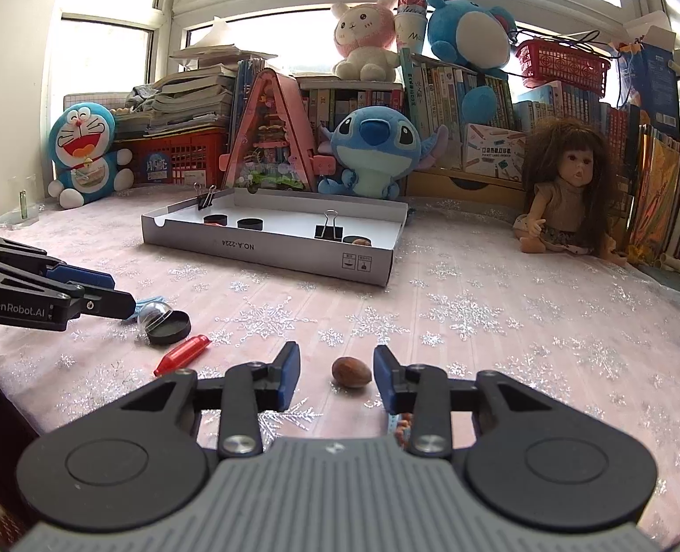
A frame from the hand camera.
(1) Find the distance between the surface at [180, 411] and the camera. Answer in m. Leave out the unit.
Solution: 0.065
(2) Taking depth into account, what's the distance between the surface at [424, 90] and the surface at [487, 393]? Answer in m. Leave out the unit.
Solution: 0.663
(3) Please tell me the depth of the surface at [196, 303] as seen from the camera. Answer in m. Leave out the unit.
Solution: 0.249
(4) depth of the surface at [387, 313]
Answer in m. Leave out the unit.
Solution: 0.260
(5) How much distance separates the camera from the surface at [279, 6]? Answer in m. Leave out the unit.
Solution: 0.661
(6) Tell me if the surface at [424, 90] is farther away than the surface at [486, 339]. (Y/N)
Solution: Y
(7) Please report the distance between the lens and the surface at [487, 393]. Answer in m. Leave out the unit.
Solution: 0.074
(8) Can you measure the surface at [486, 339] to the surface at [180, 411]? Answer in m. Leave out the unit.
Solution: 0.224
